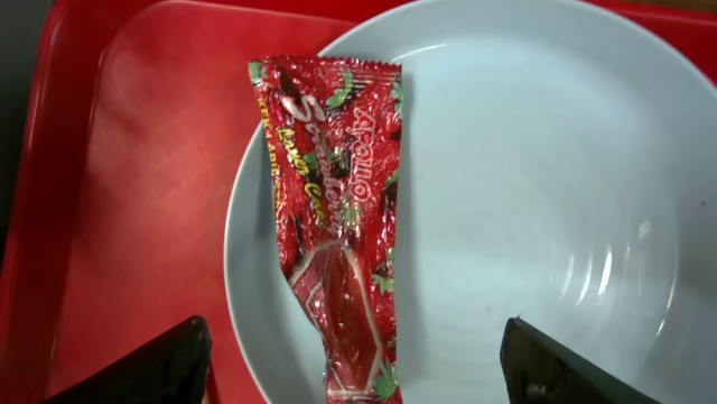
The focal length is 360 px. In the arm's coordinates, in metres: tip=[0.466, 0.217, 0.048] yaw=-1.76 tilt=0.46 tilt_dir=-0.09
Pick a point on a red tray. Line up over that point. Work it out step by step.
Red tray: at (142, 113)
Spot straight below the gripper: (359, 303)
Offset right in the image ≈ -0.093 m
Offset up in the image ≈ 0.072 m
Image right, in the arm's axes = (cos(yaw), sin(yaw)) = (cos(-1.76), sin(-1.76)) = (-0.188, -0.982)
Image up, in the arm's axes = (-sin(yaw), cos(yaw)) = (0.982, -0.188)
Move = offset right × image right + offset up × image up = -0.093 × (-0.188, -0.982) + 0.072 × (0.982, -0.188) = (0.088, 0.078) m
Target = tip + move = (0.466, 0.217) + (0.088, 0.078) = (0.554, 0.295) m
Length of the move = √(0.088² + 0.078²) = 0.118 m
Lined up already (within 0.02 m)? 0.118 ≥ 0.02, so no
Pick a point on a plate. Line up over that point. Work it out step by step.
Plate: at (558, 186)
Spot straight below the gripper: (359, 303)
Offset right in the image ≈ 0.073 m
Offset up in the image ≈ 0.042 m
Image right, in the arm's axes = (cos(yaw), sin(yaw)) = (cos(-1.76), sin(-1.76)) = (-0.188, -0.982)
Image up, in the arm's axes = (-sin(yaw), cos(yaw)) = (0.982, -0.188)
Move = offset right × image right + offset up × image up = 0.073 × (-0.188, -0.982) + 0.042 × (0.982, -0.188) = (0.028, -0.080) m
Target = tip + move = (0.466, 0.217) + (0.028, -0.080) = (0.494, 0.137) m
Length of the move = √(0.028² + (-0.080)²) = 0.085 m
Lined up already (within 0.02 m)? 0.085 ≥ 0.02, so no
